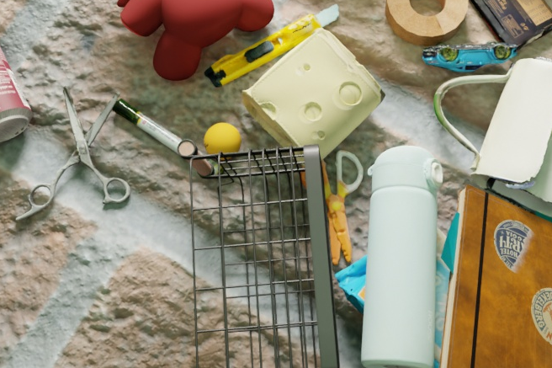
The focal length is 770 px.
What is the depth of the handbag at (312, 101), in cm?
83.3
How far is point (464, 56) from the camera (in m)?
0.85
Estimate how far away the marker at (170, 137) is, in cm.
85.0
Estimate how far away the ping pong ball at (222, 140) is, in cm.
83.7
